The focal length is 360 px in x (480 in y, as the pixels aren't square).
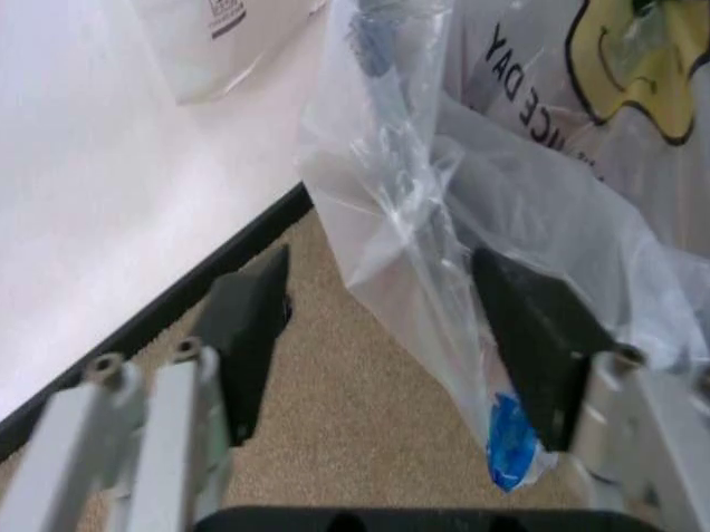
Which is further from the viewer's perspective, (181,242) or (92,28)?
(181,242)

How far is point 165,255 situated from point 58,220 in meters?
0.125

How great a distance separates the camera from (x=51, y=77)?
12.07 inches

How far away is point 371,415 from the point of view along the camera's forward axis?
0.462 meters

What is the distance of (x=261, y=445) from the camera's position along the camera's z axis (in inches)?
18.22

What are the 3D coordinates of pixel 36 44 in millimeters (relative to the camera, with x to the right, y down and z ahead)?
(-259, -135, 290)

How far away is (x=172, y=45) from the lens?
12.20 inches

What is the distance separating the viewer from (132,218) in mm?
421

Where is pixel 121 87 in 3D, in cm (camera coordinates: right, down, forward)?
(-22.4, -12.8, 34.1)

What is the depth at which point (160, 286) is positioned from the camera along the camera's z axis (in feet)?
1.648

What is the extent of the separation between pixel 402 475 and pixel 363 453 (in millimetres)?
51

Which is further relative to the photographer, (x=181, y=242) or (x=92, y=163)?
(x=181, y=242)

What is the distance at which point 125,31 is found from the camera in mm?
320

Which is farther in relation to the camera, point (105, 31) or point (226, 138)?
point (226, 138)

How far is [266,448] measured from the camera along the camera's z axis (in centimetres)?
46.1

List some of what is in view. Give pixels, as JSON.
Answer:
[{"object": "bag", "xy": [410, 255]}]

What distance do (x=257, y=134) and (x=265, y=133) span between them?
1.1 cm

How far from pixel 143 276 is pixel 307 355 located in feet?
0.762
